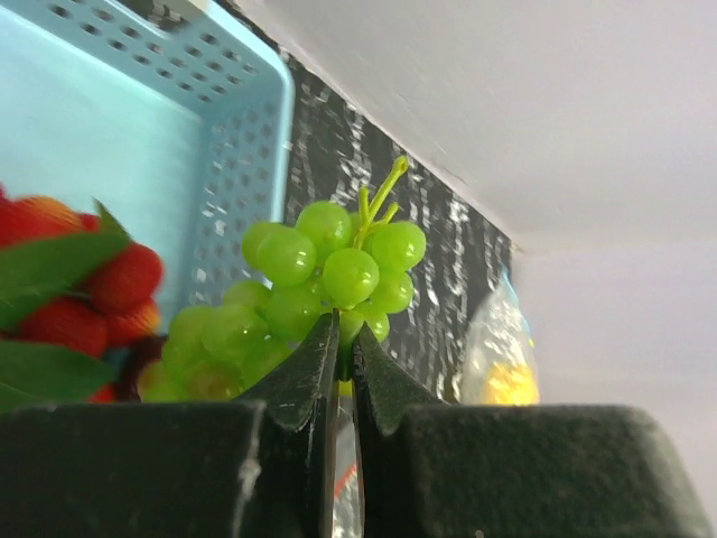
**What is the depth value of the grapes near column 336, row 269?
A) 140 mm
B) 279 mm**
A) 140 mm

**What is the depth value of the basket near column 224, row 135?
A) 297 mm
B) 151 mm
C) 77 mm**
A) 297 mm

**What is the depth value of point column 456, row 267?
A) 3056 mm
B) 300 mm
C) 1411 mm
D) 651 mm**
D) 651 mm

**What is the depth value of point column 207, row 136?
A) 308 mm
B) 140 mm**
A) 308 mm

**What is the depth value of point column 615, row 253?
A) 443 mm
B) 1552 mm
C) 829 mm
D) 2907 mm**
C) 829 mm

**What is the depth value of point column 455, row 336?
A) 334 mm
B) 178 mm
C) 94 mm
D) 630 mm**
D) 630 mm

